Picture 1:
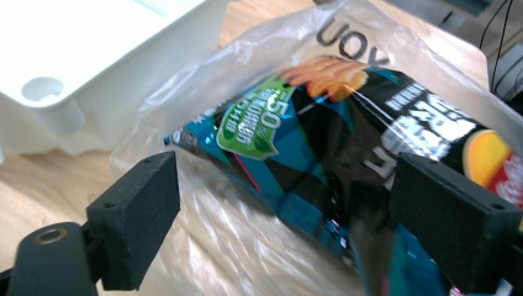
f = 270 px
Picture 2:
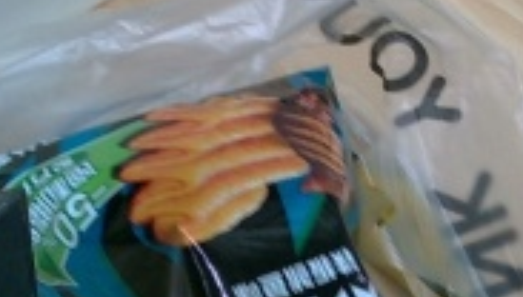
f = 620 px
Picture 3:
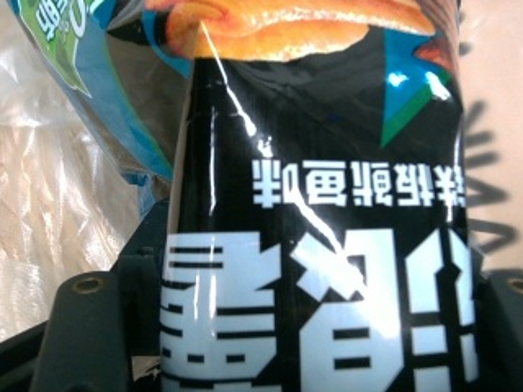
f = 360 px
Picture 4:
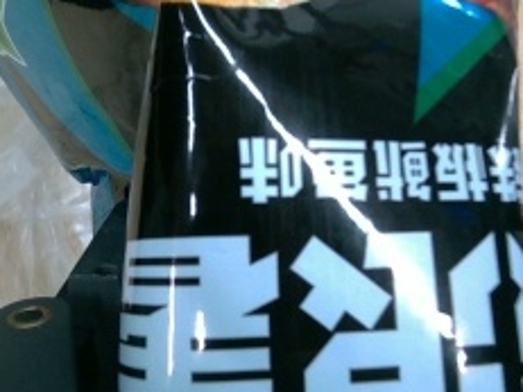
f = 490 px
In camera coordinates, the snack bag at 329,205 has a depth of 6 cm.
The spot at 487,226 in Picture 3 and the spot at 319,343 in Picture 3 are 23 cm apart.
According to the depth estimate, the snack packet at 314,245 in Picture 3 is 6 cm from the camera.
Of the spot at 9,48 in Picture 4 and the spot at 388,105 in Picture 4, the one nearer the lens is the spot at 388,105 in Picture 4.
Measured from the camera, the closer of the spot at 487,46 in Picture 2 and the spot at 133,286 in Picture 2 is the spot at 133,286 in Picture 2.
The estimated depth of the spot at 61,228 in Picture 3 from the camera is 16 cm.
